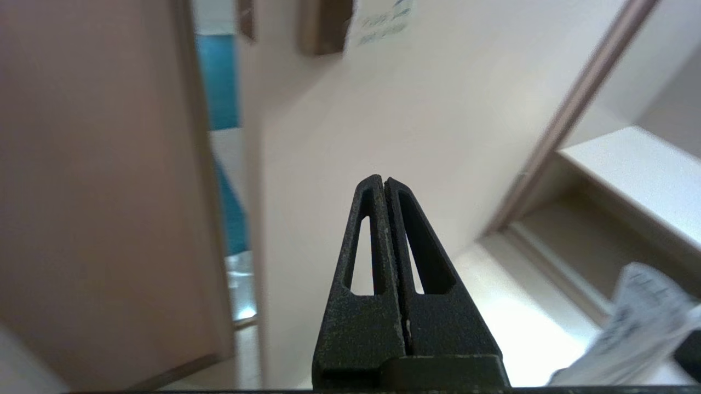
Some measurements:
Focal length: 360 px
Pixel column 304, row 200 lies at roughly 448 millimetres from the camera.
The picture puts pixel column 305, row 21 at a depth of 273 millimetres.
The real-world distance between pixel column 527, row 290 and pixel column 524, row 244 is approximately 169 millimetres.
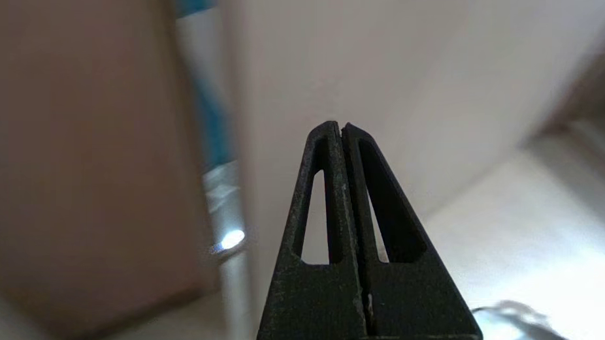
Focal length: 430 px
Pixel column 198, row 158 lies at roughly 635 millimetres from the camera.
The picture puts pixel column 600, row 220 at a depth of 1069 millimetres.
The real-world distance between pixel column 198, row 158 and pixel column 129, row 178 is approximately 101 millimetres.
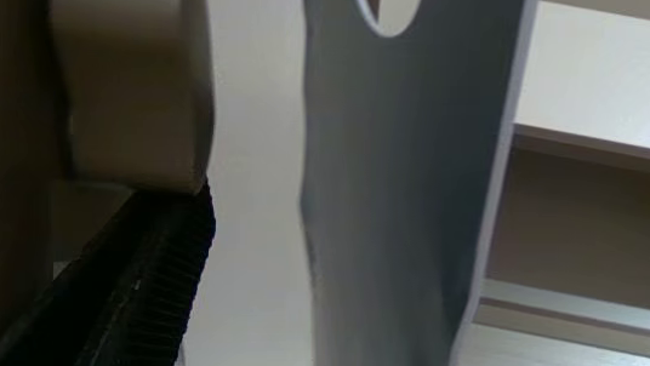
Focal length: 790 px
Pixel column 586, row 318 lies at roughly 1330 millimetres from the camera.
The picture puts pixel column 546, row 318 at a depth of 1344 millimetres.
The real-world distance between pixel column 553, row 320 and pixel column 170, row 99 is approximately 1327 millimetres.
